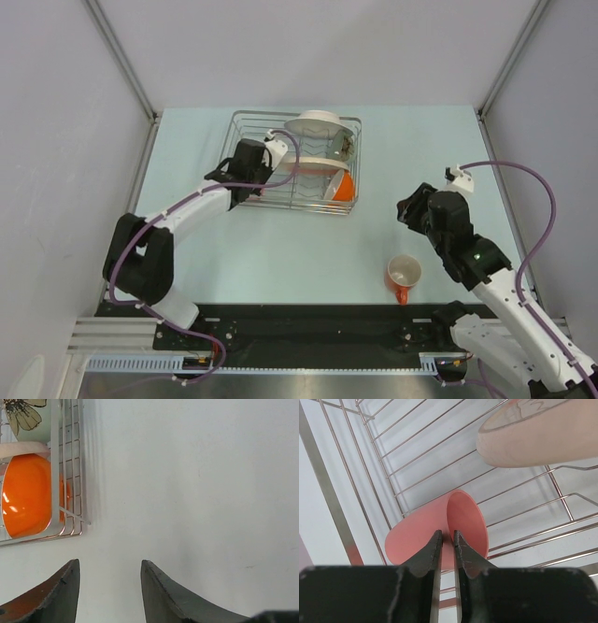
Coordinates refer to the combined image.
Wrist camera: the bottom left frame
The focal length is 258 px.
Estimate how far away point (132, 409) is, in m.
0.363
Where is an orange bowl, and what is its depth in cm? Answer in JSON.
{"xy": [27, 496], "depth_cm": 26.1}
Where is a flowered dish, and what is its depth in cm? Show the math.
Position in the image: (30, 404)
Endpoints: (5, 410), (50, 410)
Size in the image = 50 - 5 = 45 px
Physical size ~ 5.2 cm
Distance = focal length * physical size / size in the image = 258 * 5.2 / 45 = 29.8 cm
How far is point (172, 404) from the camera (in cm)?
33.6
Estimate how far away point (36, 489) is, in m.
0.266
